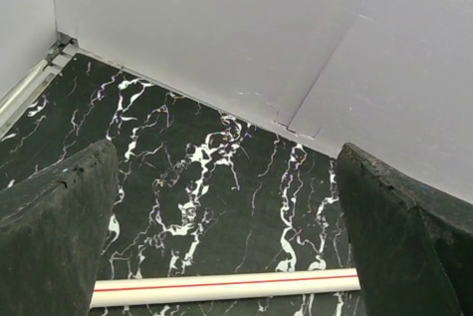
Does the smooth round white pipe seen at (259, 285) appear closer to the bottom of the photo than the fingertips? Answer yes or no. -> Yes.
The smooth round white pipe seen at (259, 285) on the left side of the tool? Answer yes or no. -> No
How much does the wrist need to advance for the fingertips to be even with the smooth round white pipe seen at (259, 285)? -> 67 millimetres ahead.
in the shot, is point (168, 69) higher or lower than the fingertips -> In the shot, point (168, 69) appears higher than the fingertips.
